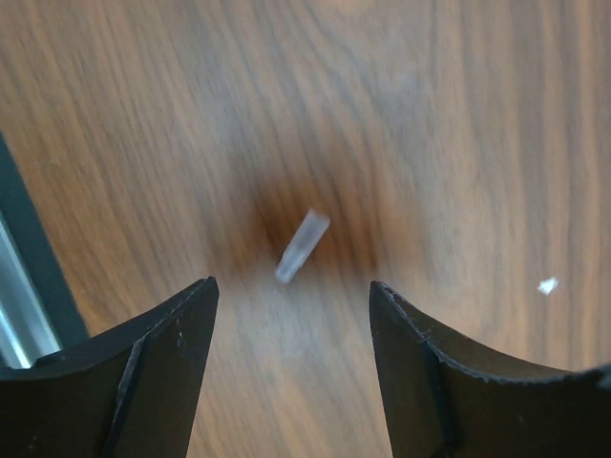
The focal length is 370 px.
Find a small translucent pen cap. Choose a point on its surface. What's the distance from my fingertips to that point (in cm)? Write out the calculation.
Where the fingertips would meet: pixel (291, 293), depth ≈ 14.8 cm
Small translucent pen cap: pixel (315, 223), depth ≈ 16.3 cm
Forward = object depth - fingertip depth = 16.3 - 14.8 = 1.5 cm
Right of the fingertips ≈ 1.0 cm
Down from the fingertips ≈ -2.8 cm
Total distance = √(forward² + right² + down²) = √(1.5² + 1.0² + (-2.8)²) = 3.3 cm
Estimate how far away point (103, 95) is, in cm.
15.3
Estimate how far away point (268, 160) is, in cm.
15.7
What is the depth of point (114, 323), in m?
0.18
